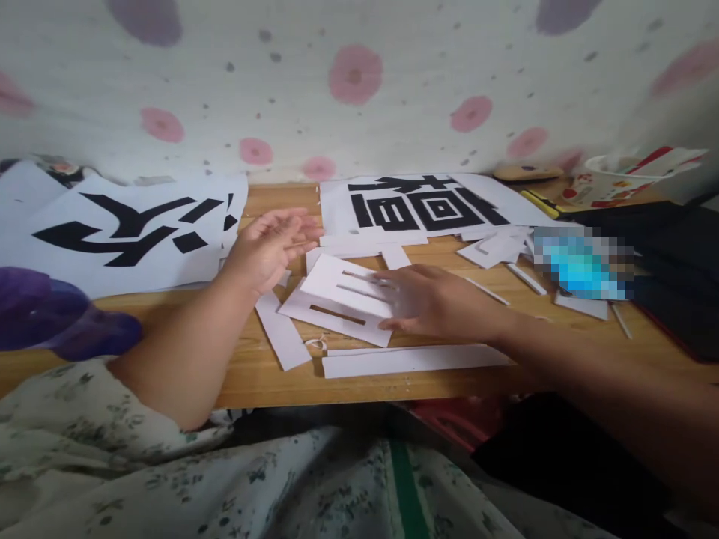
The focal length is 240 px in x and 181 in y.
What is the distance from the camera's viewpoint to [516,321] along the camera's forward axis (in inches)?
8.58

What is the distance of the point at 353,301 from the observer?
0.247m

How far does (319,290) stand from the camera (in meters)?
0.244

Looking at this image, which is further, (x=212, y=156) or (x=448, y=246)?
(x=212, y=156)

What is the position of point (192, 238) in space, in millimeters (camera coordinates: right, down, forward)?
(-296, -73, 388)

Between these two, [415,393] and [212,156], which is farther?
[212,156]

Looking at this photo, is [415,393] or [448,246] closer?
[415,393]

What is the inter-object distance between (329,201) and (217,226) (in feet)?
0.774

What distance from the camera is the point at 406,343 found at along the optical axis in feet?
0.915

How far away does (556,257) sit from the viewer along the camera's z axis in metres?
0.399

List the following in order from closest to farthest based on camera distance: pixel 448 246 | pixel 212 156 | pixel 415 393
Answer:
pixel 415 393
pixel 448 246
pixel 212 156

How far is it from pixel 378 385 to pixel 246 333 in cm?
17.0

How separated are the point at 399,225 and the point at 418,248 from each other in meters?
0.081

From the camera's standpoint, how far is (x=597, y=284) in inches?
14.19

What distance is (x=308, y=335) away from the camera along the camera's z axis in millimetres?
277

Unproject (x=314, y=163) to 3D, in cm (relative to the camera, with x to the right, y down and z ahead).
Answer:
(-10.4, -32.2, 53.3)

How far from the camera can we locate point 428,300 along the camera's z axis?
0.234m

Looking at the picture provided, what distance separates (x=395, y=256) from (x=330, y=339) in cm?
19.6

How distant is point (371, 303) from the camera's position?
9.95 inches

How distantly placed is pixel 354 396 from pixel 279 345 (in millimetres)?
105

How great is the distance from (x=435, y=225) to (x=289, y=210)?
0.292 metres

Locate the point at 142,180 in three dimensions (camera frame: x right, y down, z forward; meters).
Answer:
(-0.499, -0.273, 0.493)

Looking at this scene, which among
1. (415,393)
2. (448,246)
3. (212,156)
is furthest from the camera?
(212,156)
